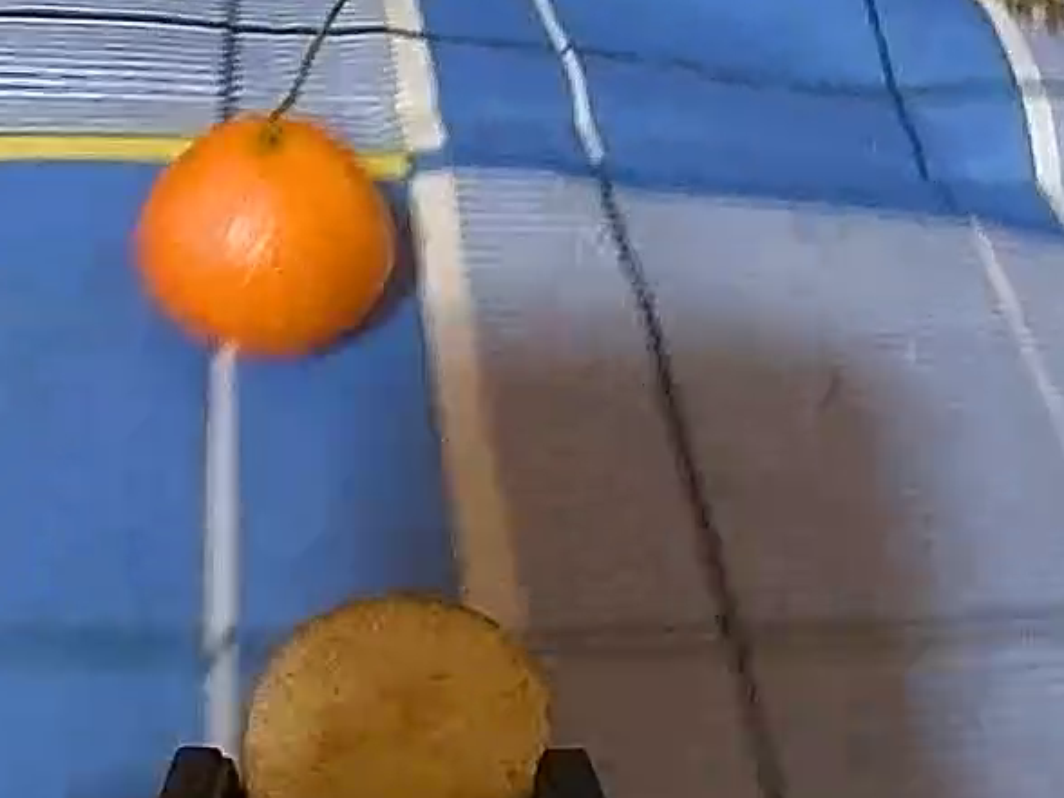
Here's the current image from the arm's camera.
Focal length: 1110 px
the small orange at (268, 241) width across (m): 0.038
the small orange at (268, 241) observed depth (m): 0.162
